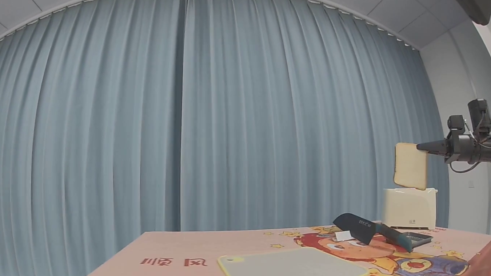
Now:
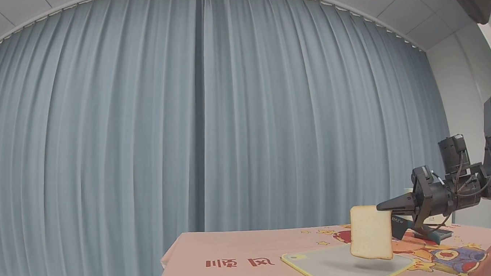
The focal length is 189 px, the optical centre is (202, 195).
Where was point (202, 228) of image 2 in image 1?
[178, 227]
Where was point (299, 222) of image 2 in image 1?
[278, 222]
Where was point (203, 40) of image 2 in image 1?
[184, 41]
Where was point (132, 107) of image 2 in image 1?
[113, 109]
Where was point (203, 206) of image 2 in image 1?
[180, 205]
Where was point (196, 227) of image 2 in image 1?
[173, 227]
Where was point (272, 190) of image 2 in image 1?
[250, 190]
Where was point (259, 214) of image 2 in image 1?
[237, 213]
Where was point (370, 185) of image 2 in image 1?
[356, 184]
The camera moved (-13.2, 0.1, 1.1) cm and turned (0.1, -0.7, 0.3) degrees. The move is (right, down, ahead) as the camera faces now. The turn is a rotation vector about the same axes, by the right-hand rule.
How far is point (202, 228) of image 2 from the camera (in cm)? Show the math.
Match in image 1: (178, 227)
Lens distortion: small
Without the rotation = (178, 227) rotated by (-0.1, 0.7, -0.3) degrees = (181, 227)
Parallax in x = 181 - 202 = -21 px
Pixels from centre = 181 - 202 = -21 px
Depth = (focal length * move right - pixels from centre * move ahead) / parallax = (189 * (-13.2) - (-21) * 1.1) / (-21) = (-2494.8 - (-23.1)) / (-21) = -2471.7 / (-21) = 117.7 cm
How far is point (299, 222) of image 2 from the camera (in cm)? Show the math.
Match in image 1: (278, 222)
Lens distortion: too large to triangulate
Depth by eye ~ 119.2 cm
